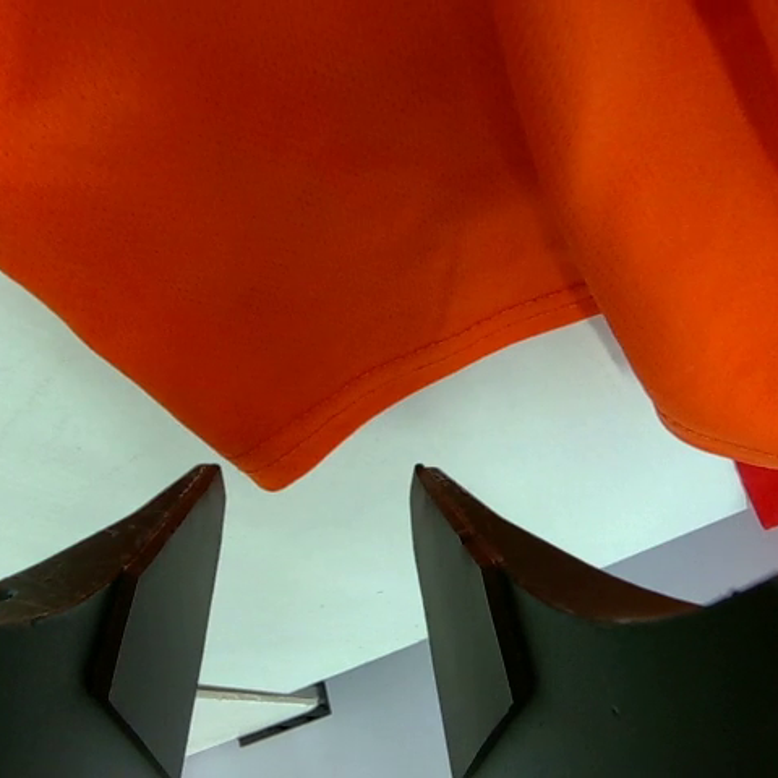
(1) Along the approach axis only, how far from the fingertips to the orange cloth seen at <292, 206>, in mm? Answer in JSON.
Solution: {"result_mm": 24}
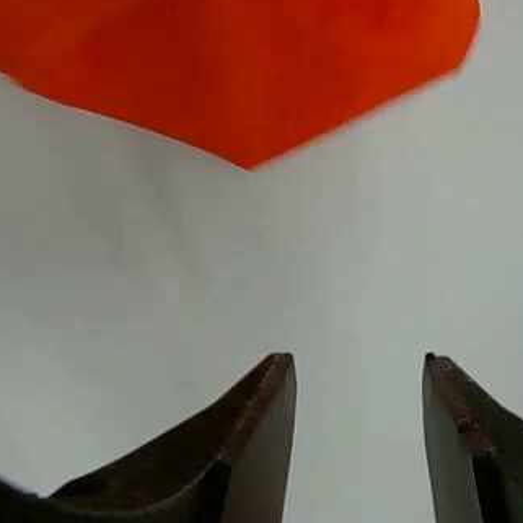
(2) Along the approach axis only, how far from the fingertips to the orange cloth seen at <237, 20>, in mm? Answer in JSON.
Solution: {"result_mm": 127}
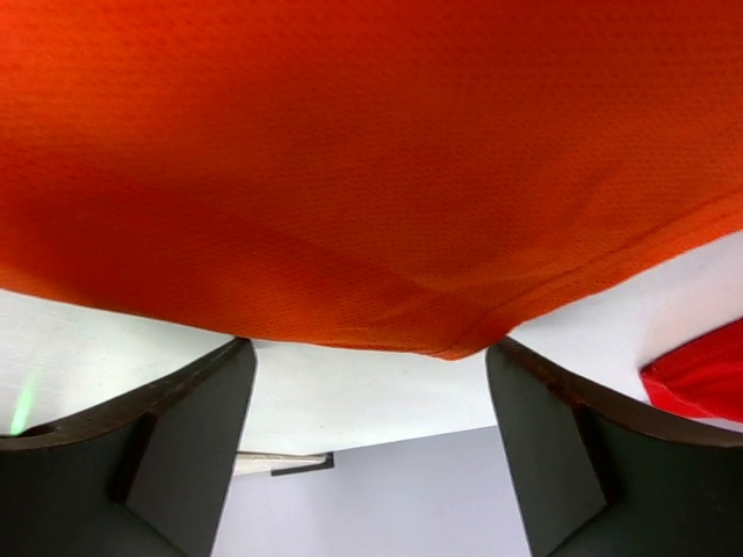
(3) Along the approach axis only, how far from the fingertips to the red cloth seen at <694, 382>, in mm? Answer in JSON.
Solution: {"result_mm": 11}
